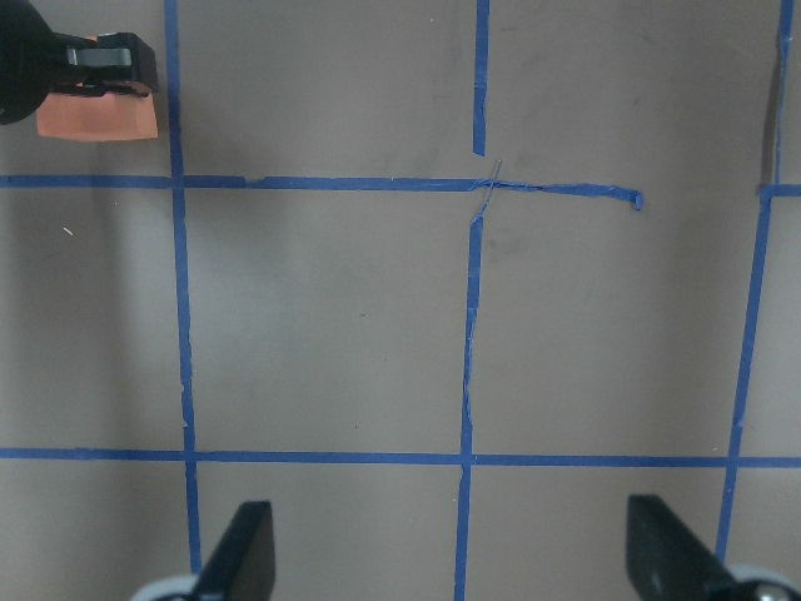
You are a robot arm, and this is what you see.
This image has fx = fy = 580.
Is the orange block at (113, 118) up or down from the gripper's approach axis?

You'd move up.

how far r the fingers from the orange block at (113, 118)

378 mm, roughly.

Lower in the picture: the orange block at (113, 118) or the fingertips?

In the picture, the fingertips appear lower than the orange block at (113, 118).

